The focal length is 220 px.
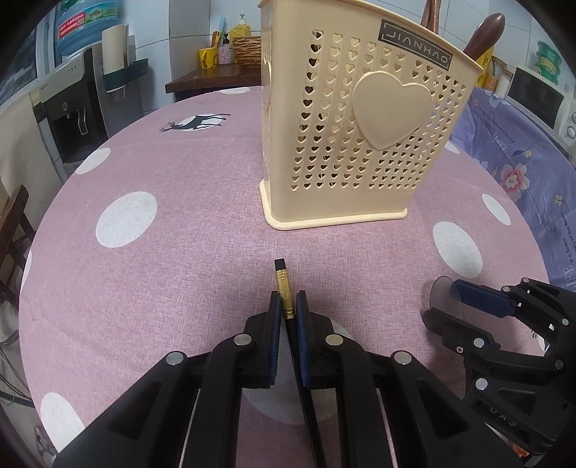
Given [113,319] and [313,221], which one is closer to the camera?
[113,319]

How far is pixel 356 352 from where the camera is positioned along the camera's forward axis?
0.068 m

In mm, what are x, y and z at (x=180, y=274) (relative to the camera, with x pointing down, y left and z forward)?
(22, 73, 136)

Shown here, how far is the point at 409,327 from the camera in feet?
0.408

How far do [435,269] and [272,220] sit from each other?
14.1 centimetres

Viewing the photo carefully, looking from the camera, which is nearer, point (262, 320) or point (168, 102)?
point (262, 320)

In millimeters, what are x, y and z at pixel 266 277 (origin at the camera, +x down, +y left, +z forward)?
(23, 14, 141)

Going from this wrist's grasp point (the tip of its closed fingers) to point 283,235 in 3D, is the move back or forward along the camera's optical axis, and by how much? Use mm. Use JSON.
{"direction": "forward", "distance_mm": 32}

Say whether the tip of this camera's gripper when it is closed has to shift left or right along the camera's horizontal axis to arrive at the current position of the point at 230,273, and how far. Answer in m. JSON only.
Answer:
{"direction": "left", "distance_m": 0.037}

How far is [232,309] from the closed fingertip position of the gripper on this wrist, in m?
0.034

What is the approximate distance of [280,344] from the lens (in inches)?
4.52

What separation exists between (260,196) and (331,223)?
66mm

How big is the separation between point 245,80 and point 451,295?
2.448 feet

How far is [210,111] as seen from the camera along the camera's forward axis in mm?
317

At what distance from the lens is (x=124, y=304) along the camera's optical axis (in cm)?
11.6

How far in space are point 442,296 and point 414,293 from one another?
0.023m

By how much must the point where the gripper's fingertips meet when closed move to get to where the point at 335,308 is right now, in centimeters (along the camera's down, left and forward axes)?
(0.7, -2.9, 0.1)

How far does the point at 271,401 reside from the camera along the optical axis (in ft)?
0.310

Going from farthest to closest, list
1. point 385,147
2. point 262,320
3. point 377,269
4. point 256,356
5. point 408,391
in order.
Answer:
point 377,269, point 385,147, point 262,320, point 256,356, point 408,391

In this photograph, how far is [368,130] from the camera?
4.25 inches

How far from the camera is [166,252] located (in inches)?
5.72

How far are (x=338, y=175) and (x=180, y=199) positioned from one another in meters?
0.136

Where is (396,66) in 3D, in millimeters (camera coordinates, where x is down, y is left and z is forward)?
(-89, -55, 75)

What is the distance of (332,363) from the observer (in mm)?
68

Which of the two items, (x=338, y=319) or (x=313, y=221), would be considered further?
(x=313, y=221)

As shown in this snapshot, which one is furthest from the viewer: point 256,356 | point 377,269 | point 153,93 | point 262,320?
point 153,93

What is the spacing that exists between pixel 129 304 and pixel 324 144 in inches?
6.30
